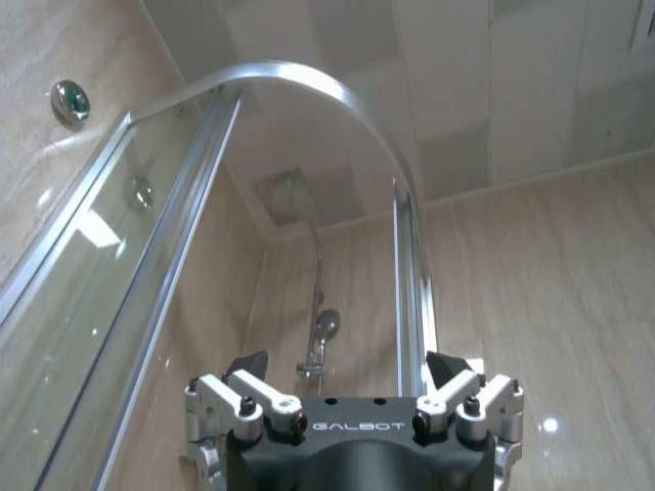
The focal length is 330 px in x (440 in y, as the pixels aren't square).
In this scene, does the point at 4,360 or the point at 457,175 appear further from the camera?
the point at 457,175

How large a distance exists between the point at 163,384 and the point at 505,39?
1.49 meters

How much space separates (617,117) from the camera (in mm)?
1298

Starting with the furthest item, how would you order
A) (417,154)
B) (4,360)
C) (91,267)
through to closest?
(417,154) > (91,267) > (4,360)

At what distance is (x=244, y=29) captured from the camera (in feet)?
4.06

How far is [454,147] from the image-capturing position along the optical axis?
1.43 meters

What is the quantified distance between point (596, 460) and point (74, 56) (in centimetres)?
172.7

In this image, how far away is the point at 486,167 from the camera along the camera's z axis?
57.97 inches

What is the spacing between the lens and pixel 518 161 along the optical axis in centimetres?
144.4

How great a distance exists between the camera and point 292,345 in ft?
4.85

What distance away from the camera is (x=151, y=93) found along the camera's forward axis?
122.6 cm

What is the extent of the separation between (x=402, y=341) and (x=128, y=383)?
1.934 feet

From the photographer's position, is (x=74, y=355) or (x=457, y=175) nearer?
(x=74, y=355)

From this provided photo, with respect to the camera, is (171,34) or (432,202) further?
(432,202)

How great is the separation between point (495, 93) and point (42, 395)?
5.177 feet

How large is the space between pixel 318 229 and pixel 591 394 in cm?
119.7

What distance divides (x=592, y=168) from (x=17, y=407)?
1995 millimetres

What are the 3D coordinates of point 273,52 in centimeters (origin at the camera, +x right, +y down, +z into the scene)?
(-22.1, -57.2, 127.7)

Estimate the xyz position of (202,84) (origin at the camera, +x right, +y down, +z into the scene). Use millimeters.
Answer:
(-386, -373, 990)

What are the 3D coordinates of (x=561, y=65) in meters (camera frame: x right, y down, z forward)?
(0.840, -0.506, 1.206)

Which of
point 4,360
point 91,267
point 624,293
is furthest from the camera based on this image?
point 624,293

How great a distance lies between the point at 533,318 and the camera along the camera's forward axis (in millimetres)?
1182

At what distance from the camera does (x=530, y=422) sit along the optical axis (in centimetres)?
98.0
